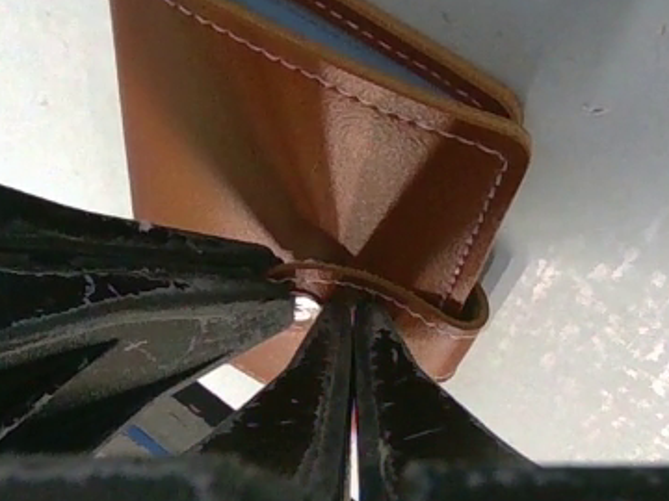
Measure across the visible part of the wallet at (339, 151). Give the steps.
Actual span ~ 7.1 cm
Edge pixels: (113, 30), (495, 234)
Span in pixels = sqrt((495 - 113)**2 + (234 - 30)**2) = 433 px
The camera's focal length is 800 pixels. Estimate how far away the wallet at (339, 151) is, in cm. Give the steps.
Distance = focal length * actual span / span in pixels = 800 * 7.1 / 433 = 13.1 cm
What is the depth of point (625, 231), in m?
0.120
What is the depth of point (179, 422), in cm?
29.2
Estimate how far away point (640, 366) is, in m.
0.136
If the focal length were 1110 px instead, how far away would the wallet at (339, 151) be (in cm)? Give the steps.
Distance = focal length * actual span / span in pixels = 1110 * 7.1 / 433 = 18.2 cm
